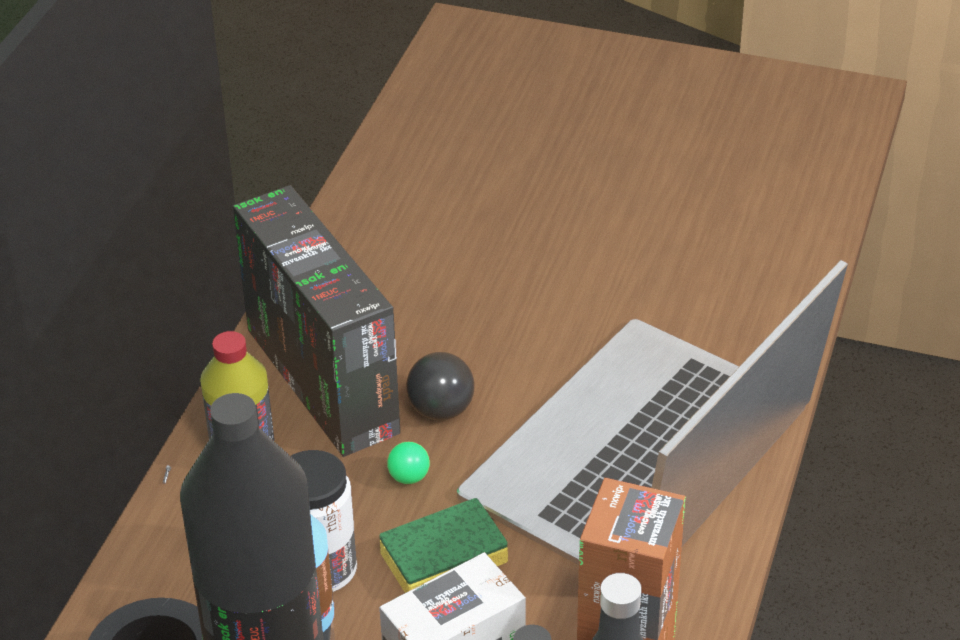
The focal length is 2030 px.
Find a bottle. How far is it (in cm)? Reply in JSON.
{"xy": [250, 533], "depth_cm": 136.8}
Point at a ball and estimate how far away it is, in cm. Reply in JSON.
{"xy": [440, 386], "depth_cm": 194.3}
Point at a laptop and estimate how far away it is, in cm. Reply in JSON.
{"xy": [643, 413], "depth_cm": 197.4}
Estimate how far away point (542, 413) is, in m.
1.976
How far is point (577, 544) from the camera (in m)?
1.849
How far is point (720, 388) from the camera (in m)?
1.734
